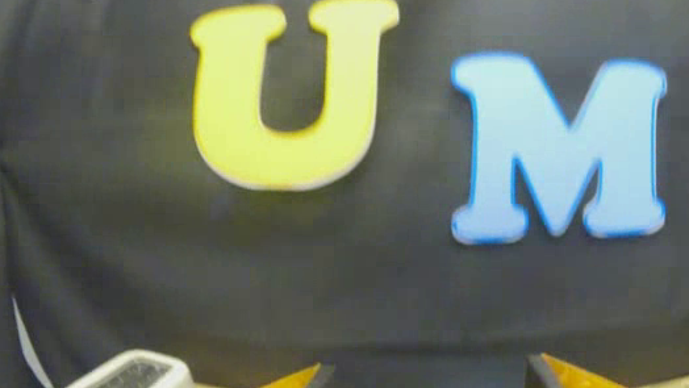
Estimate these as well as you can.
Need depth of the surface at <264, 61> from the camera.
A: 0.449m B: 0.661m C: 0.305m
B
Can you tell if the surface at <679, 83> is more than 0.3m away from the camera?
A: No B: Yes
B
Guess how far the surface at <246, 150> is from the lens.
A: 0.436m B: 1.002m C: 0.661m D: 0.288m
C
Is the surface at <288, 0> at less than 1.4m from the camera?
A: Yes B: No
A
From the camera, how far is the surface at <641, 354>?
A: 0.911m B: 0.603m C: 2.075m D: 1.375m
B
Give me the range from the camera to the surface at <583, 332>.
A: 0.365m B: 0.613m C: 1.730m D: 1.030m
B
